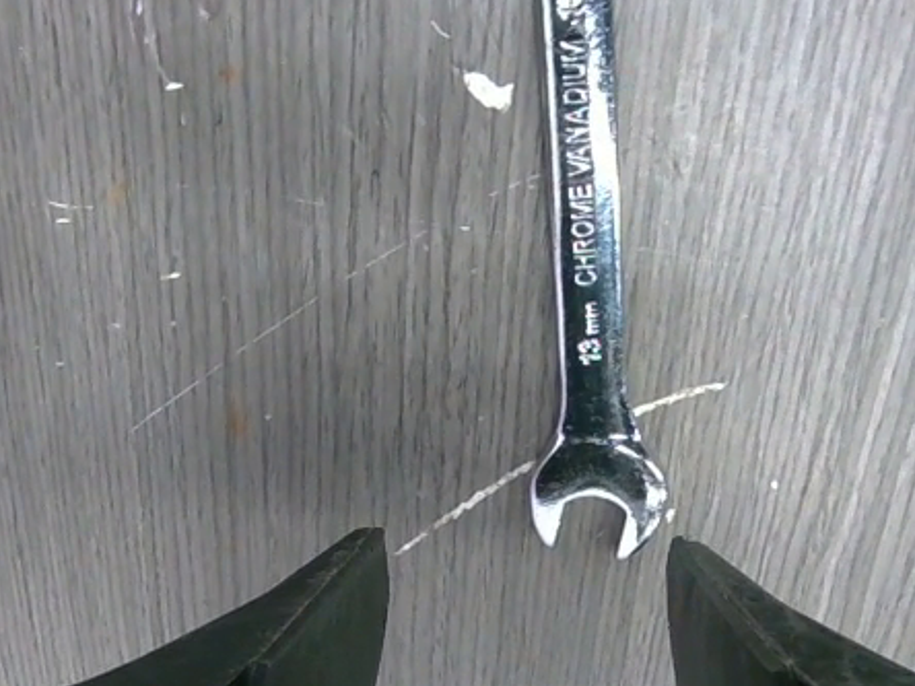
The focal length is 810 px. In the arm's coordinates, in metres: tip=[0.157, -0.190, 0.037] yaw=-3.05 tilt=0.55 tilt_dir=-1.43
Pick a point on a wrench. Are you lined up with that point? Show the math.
Wrench: at (598, 458)
Where the gripper would land: (528, 498)
Gap right in the image ≈ 0.015 m
Gap up in the image ≈ 0.010 m
Image right, in the arm's axes = (cos(yaw), sin(yaw)) = (cos(-3.05), sin(-3.05)) = (-0.996, -0.091)
Image up, in the arm's axes = (-sin(yaw), cos(yaw)) = (0.091, -0.996)
Move = gap right * image right + gap up * image up = 0.015 * (-0.996, -0.091) + 0.010 * (0.091, -0.996) = (-0.014, -0.011) m
New position = tip + move = (0.157, -0.190) + (-0.014, -0.011) = (0.143, -0.201) m
Distance to move = sqrt((-0.014)^2 + (-0.011)^2) = 0.018 m
Lined up (within 0.02 m)? 0.018 < 0.02, so yes
